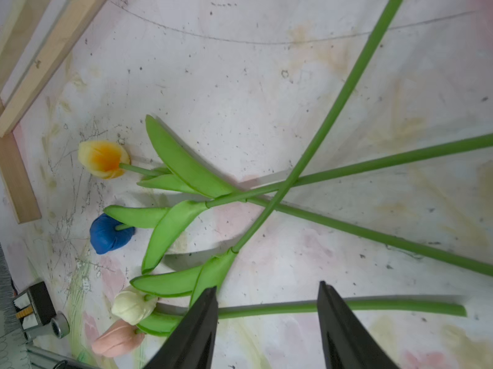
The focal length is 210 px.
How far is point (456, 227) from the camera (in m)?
0.101
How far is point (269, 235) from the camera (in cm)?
14.9
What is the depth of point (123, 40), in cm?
18.5
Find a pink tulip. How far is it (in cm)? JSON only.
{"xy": [116, 339], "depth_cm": 21.9}
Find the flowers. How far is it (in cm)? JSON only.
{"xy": [193, 179], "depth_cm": 15.6}
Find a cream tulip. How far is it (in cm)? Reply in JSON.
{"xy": [133, 303], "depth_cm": 19.9}
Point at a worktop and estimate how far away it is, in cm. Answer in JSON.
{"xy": [389, 79], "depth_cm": 10.4}
